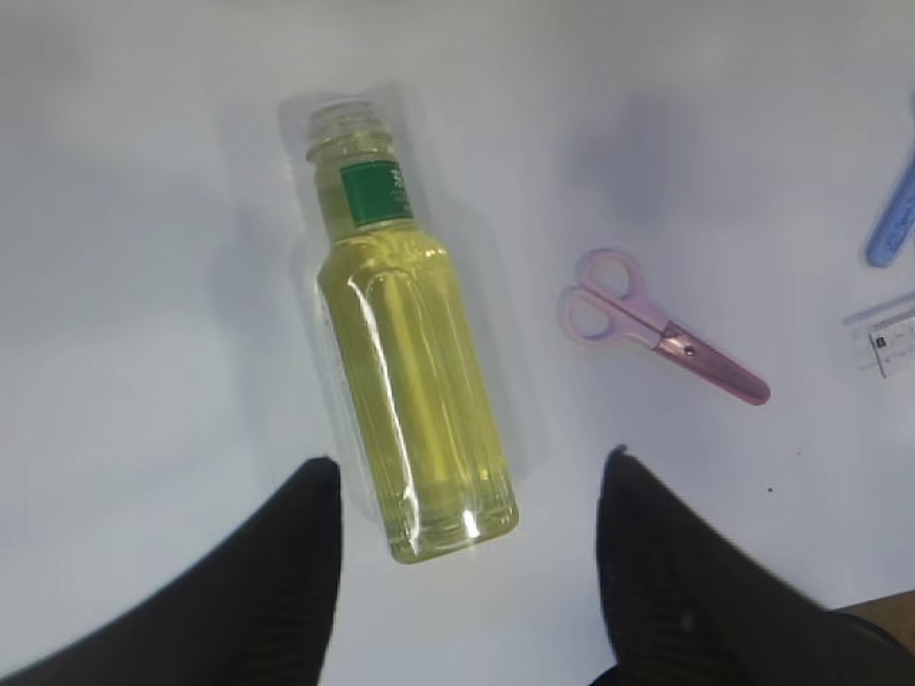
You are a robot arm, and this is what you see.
Find the true width of the bottle at x=386, y=279.
6.0 cm or so.

Measure longest side of the bottle at x=386, y=279.
I'd put the bottle at x=386, y=279 at 22.6 cm.

